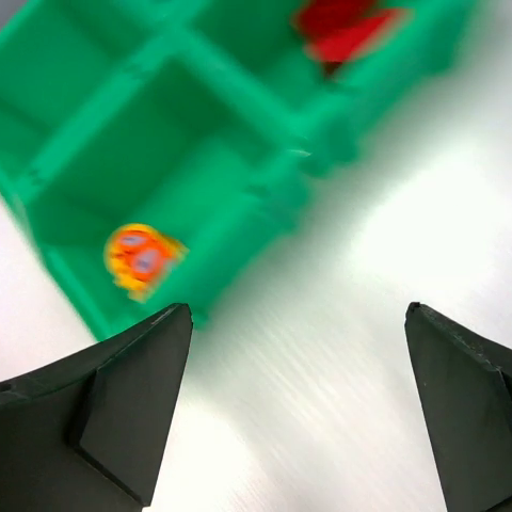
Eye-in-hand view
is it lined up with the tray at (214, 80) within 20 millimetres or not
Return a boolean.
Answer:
False
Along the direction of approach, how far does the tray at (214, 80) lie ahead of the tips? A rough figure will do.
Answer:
143 millimetres.
